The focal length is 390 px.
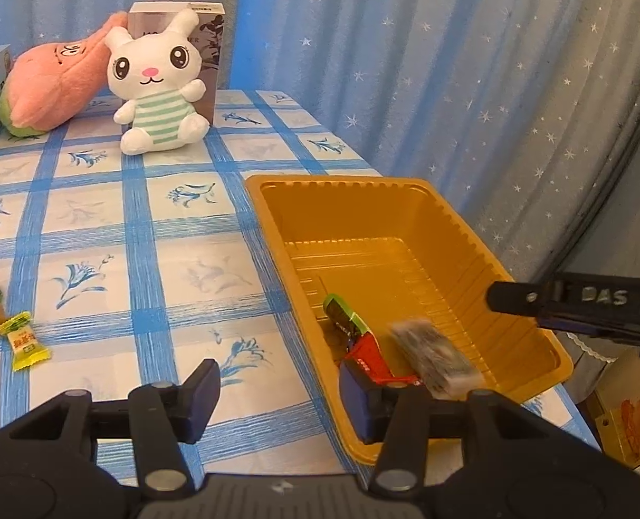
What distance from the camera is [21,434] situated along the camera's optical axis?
6.2 cm

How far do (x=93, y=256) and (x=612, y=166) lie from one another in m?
1.328

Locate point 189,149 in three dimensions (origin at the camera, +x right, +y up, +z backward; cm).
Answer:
(-17.5, 15.1, -50.2)

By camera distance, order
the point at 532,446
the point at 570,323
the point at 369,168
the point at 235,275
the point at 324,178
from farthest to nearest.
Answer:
the point at 369,168 > the point at 324,178 > the point at 235,275 > the point at 570,323 > the point at 532,446

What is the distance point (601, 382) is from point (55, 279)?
1.551 metres

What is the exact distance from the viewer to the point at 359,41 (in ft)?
2.392

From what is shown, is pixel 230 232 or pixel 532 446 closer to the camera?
pixel 532 446

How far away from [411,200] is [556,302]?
0.289m

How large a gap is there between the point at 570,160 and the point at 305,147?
0.902 m

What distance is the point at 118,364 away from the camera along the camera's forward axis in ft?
0.849

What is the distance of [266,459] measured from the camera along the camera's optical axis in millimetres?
238

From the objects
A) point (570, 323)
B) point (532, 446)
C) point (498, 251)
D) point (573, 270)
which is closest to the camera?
point (532, 446)

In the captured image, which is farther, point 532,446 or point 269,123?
point 269,123

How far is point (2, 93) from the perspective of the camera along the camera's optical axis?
40.0 centimetres

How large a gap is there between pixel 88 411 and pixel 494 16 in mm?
1008

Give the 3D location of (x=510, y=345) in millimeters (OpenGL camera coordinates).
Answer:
(177, -76, -326)

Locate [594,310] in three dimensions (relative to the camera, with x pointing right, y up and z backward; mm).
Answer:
(129, -22, -150)

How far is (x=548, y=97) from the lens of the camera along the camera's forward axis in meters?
0.912

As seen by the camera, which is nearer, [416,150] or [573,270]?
[416,150]

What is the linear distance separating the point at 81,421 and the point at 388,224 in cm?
40.6

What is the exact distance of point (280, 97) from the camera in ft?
2.457

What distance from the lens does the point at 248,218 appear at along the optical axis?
1.378ft

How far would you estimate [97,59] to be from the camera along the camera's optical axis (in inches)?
17.33
